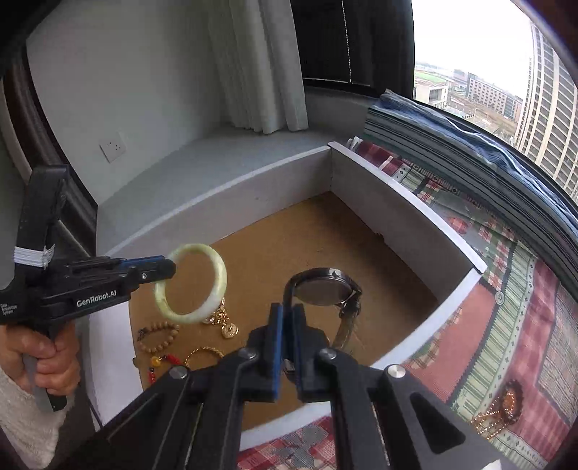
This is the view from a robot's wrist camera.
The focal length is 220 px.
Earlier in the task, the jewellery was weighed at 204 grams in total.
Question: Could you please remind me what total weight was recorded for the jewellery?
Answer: It was 204 grams.

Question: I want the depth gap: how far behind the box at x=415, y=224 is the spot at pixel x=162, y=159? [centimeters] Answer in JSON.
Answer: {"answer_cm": 46.9}

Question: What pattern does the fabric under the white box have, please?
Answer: A patchwork of plaid and checks.

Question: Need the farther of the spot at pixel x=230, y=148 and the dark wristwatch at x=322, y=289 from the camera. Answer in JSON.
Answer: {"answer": "spot at pixel x=230, y=148"}

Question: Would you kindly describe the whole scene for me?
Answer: A white open box with a brown base sits on a patterned cloth near a window, with several bracelets inside it. A hand on the left holds a black gripper that is grasping a pale green ring, while another dark gripper reaches in from the bottom near a dark loop-shaped item. A beaded bracelet lies on the cloth to the right, and buildings can be seen outside.

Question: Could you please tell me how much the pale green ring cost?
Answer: I'm sorry, but the photo can't tell me what the ring cost.

